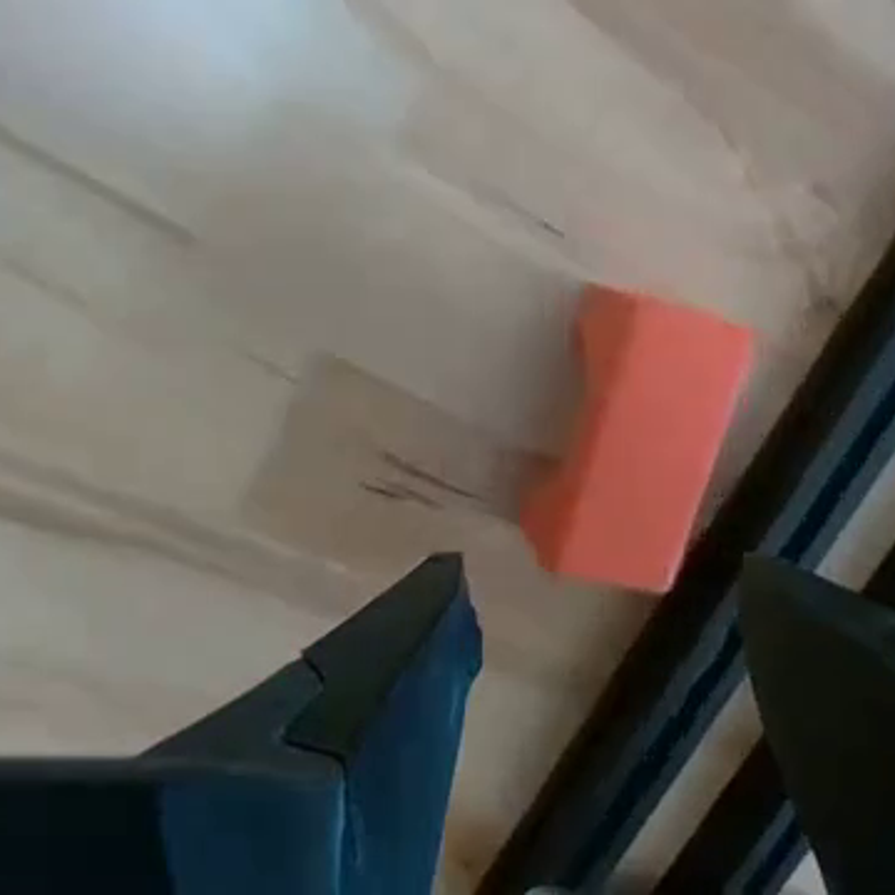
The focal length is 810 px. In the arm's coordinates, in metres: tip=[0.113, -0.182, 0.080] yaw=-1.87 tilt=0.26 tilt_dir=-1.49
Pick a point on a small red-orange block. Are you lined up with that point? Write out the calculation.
Small red-orange block: pixel (635, 438)
Going straight down, the gripper lands at: (498, 431)
Offset right in the picture ≈ 0.024 m
Offset up in the picture ≈ 0.004 m
Picture right, in the arm's axes = (cos(yaw), sin(yaw)) = (cos(-1.87), sin(-1.87)) = (-0.295, -0.956)
Picture up, in the arm's axes = (-sin(yaw), cos(yaw)) = (0.956, -0.295)
Move = offset right * picture right + offset up * picture up = 0.024 * (-0.295, -0.956) + 0.004 * (0.956, -0.295) = (-0.003, -0.024) m
New position = tip + move = (0.113, -0.182) + (-0.003, -0.024) = (0.110, -0.206) m
Length of the move = sqrt((-0.003)^2 + (-0.024)^2) = 0.024 m
Lined up (within 0.02 m)? 0.024 >= 0.02, so no
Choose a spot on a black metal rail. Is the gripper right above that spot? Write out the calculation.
Black metal rail: pixel (839, 443)
Going straight down, the gripper lands at: (498, 431)
Offset right in the picture ≈ 0.082 m
Offset up in the picture ≈ -0.003 m
Picture right, in the arm's axes = (cos(yaw), sin(yaw)) = (cos(-1.87), sin(-1.87)) = (-0.295, -0.956)
Picture up, in the arm's axes = (-sin(yaw), cos(yaw)) = (0.956, -0.295)
Move = offset right * picture right + offset up * picture up = 0.082 * (-0.295, -0.956) + (-0.003) * (0.956, -0.295) = (-0.027, -0.078) m
New position = tip + move = (0.113, -0.182) + (-0.027, -0.078) = (0.086, -0.260) m
Length of the move = sqrt((-0.027)^2 + (-0.078)^2) = 0.083 m
Lined up (within 0.02 m)? 0.083 >= 0.02, so no
